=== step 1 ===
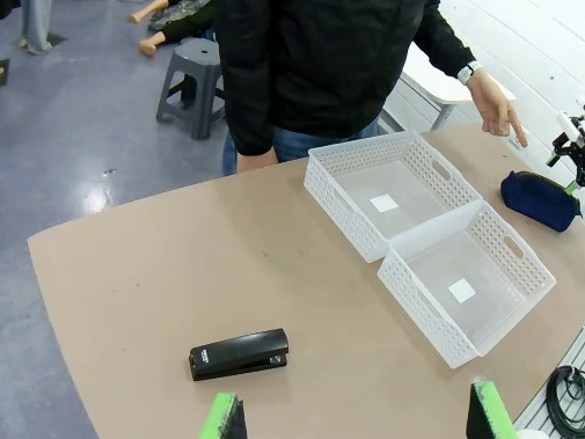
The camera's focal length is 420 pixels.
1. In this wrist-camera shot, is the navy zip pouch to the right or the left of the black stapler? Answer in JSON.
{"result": "right"}
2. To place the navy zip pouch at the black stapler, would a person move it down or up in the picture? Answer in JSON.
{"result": "down"}
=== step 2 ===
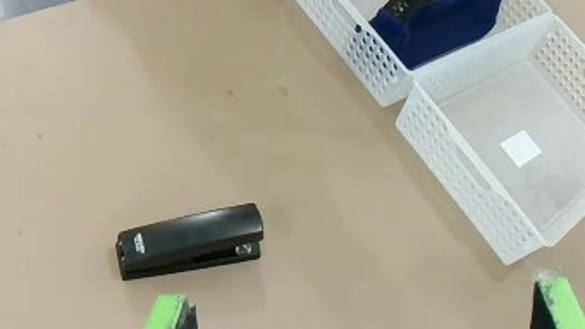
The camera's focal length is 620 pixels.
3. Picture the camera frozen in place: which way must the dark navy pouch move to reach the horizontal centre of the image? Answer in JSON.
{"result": "left"}
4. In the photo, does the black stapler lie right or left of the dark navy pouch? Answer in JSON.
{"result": "left"}
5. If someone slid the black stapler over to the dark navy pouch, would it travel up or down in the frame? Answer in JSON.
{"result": "up"}
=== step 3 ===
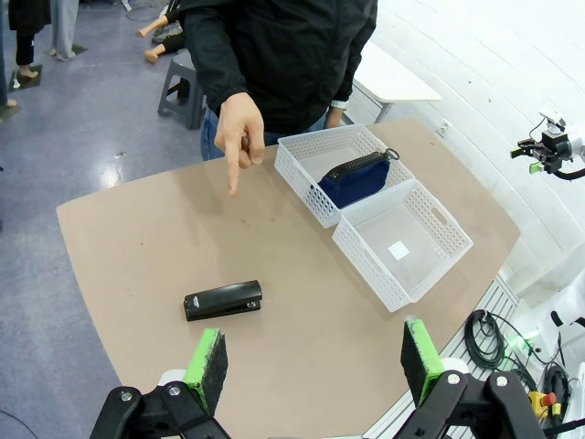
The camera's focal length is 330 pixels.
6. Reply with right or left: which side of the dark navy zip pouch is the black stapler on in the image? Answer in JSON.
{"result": "left"}
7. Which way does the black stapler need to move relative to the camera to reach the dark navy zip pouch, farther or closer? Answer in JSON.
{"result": "farther"}
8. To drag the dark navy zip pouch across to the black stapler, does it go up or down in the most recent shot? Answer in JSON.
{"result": "down"}
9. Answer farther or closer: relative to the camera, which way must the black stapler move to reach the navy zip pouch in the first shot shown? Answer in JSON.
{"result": "farther"}
